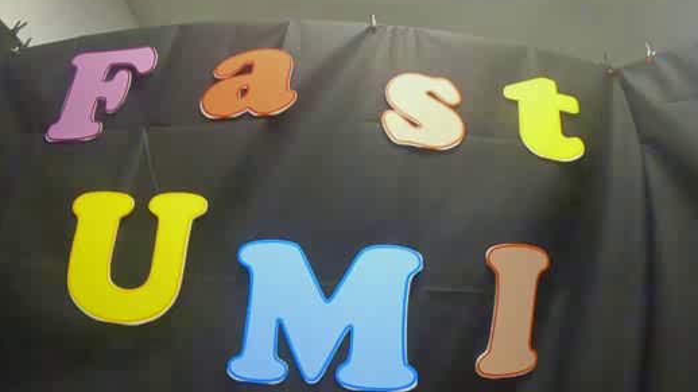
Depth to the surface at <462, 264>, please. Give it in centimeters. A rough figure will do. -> That's 81 cm.
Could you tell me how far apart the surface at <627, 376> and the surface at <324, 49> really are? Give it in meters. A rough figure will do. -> It's about 1.04 m.
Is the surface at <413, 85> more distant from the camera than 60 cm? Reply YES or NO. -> YES
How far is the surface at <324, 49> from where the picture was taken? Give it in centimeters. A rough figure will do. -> The camera is 96 cm from the surface at <324, 49>.
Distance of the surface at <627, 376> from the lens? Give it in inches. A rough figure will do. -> I'd estimate 28 in.
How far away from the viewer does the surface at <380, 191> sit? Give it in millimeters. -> 852 mm.
